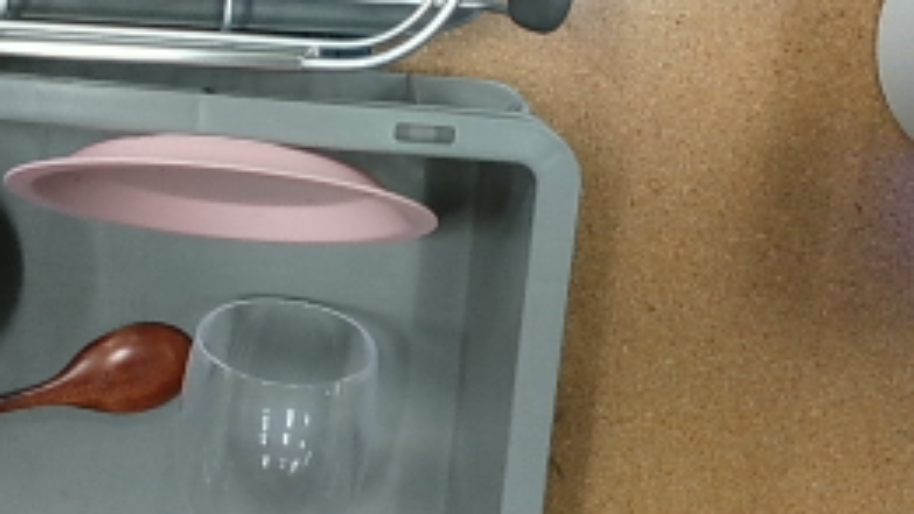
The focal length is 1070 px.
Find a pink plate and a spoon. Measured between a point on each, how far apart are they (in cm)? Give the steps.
Pink plate: pixel (222, 187), depth ~ 46.1 cm
Spoon: pixel (131, 372), depth ~ 50.2 cm
Difference across the image ~ 9.9 cm
Depth difference = 50.2 - 46.1 = 4.1 cm
Straight-line distance = sqrt(difference across the image**2 + depth difference**2) = sqrt(9.9**2 + 4.1**2) = 10.7 cm
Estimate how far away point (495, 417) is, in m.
0.42
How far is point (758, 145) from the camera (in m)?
0.54
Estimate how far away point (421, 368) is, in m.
0.52
